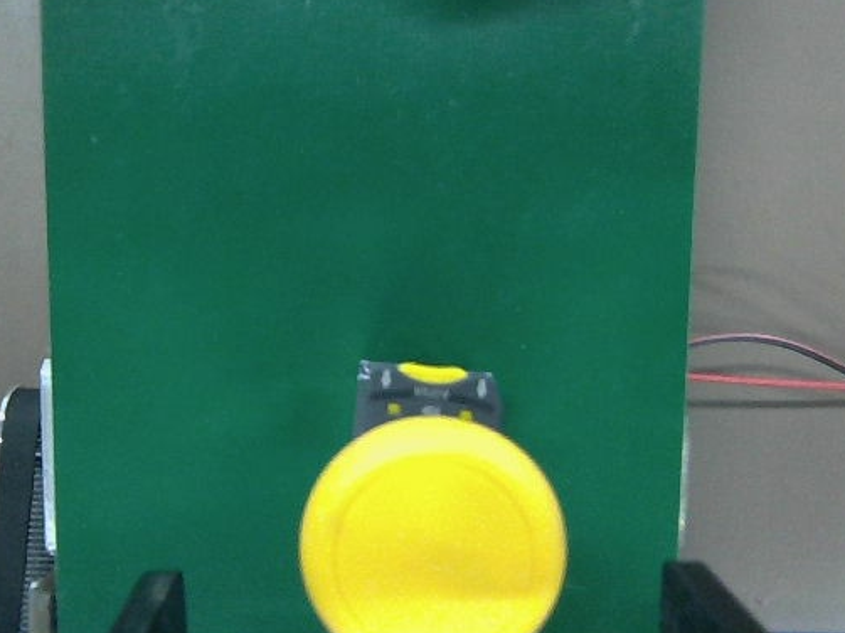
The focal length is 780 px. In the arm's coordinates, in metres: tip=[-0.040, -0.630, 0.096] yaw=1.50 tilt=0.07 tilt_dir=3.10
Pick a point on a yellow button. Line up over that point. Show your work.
Yellow button: at (435, 551)
Spot straight below the gripper: (417, 583)
Error right in the picture ~ 0.002 m
Error up in the picture ~ 0.013 m
Picture right, in the arm's axes = (cos(yaw), sin(yaw)) = (cos(1.50), sin(1.50)) = (0.071, 0.997)
Picture up, in the arm's axes = (-sin(yaw), cos(yaw)) = (-0.997, 0.071)
Move = error right * picture right + error up * picture up = 0.002 * (0.071, 0.997) + 0.013 * (-0.997, 0.071) = (-0.013, 0.003) m
Goal = tip + move = (-0.040, -0.630) + (-0.013, 0.003) = (-0.053, -0.627) m
Length of the move = sqrt((-0.013)**2 + 0.003**2) = 0.013 m
Lined up to begin with (within 0.02 m)? 0.013 < 0.02, so yes
